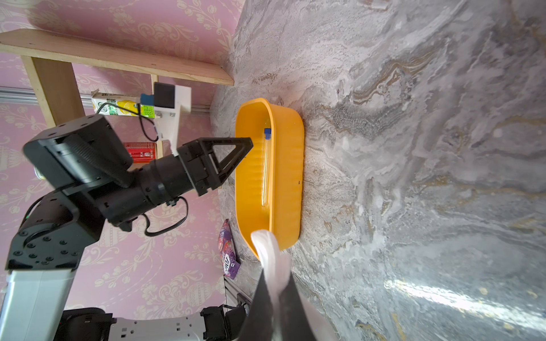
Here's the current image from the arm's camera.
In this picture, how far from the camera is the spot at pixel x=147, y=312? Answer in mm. 700
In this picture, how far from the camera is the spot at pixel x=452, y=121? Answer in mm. 145
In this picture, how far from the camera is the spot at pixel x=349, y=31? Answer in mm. 220
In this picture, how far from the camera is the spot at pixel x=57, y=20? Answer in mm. 482
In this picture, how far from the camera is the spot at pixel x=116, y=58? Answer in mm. 464
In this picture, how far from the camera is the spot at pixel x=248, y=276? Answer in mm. 563
